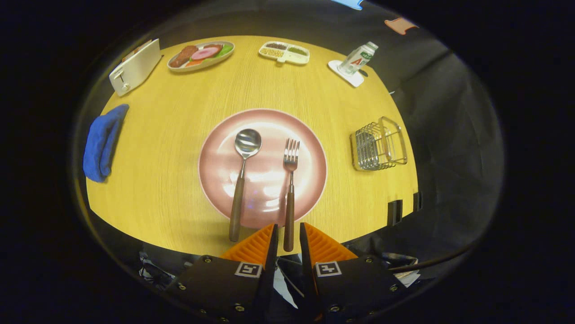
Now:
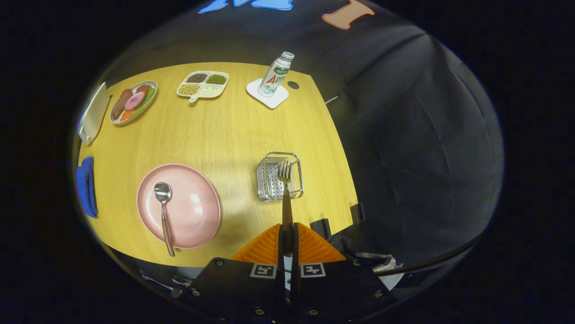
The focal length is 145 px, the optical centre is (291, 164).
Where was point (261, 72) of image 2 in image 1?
[335, 55]
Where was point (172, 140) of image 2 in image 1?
[259, 89]
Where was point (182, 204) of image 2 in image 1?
[273, 159]
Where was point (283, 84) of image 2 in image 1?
[359, 69]
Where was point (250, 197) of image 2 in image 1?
[346, 165]
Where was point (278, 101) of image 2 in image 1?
[358, 82]
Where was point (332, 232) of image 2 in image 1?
[403, 214]
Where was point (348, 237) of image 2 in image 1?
[380, 235]
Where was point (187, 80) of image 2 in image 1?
[267, 46]
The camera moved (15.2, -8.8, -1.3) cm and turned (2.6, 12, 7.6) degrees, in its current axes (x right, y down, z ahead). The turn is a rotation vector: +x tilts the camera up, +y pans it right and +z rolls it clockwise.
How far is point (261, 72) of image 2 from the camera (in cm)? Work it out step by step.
Same point in image 1: (335, 55)
Lens distortion: too large to triangulate
Depth ≈ 50.0 cm
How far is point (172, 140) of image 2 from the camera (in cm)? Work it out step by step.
Same point in image 1: (259, 89)
Lens distortion: too large to triangulate
Depth ≈ 26.7 cm
